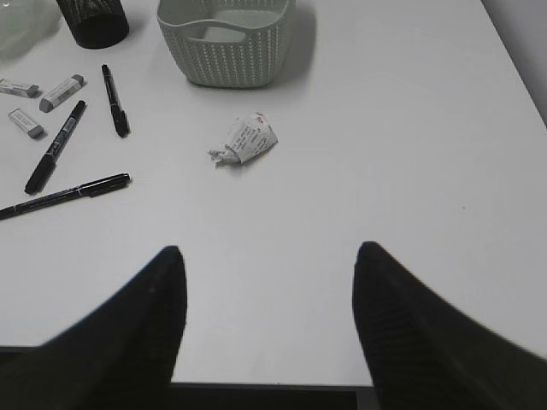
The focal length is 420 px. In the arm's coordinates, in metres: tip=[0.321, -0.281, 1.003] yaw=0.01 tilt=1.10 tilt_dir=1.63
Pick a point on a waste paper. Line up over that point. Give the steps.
Waste paper: pixel (243, 140)
Spot straight below the gripper: below the picture
Offset right in the picture ≈ -0.040 m
Offset up in the picture ≈ 0.248 m
Picture right, in the arm's axes = (cos(yaw), sin(yaw)) = (cos(0.01), sin(0.01)) = (1.000, 0.010)
Picture up, in the arm's axes = (-sin(yaw), cos(yaw)) = (-0.010, 1.000)
Move = offset right × picture right + offset up × picture up = -0.040 × (1.000, 0.010) + 0.248 × (-0.010, 1.000) = (-0.042, 0.248) m
New position = tip + move = (0.321, -0.281) + (-0.042, 0.248) = (0.279, -0.033) m
Length of the move = √((-0.042)² + 0.248²) = 0.252 m
Already lined up (within 0.02 m)? 0.252 ≥ 0.02, so no
